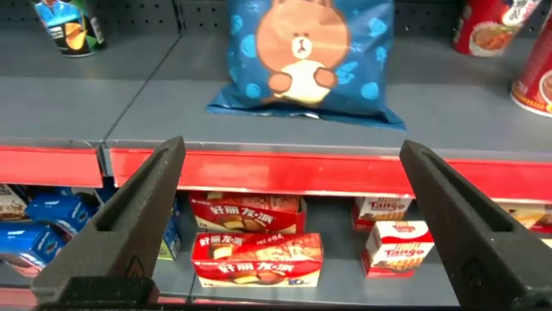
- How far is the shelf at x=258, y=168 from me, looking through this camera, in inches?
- ~11.1 in
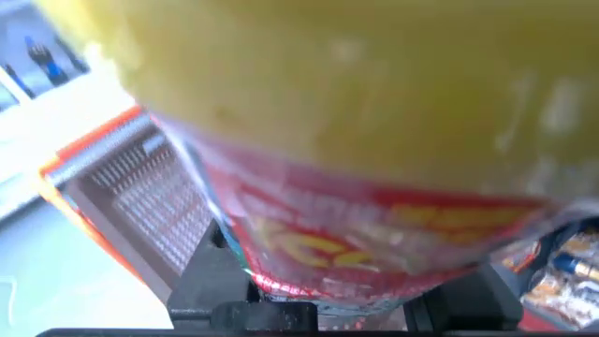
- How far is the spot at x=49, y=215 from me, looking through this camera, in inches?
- ~55.5 in
